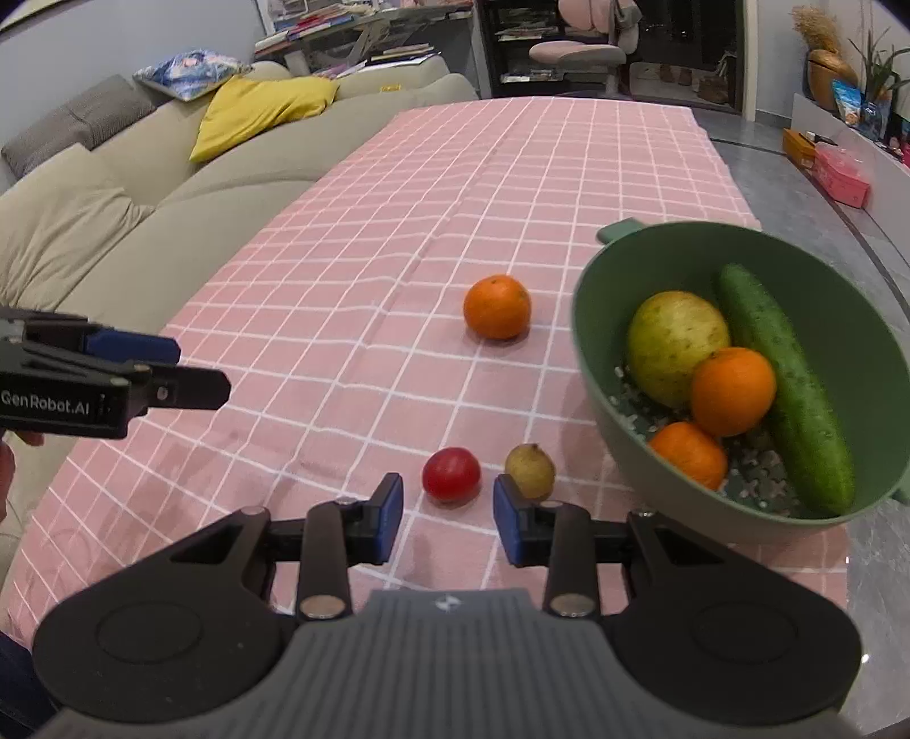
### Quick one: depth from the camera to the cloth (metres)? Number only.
0.448

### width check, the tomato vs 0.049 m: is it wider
no

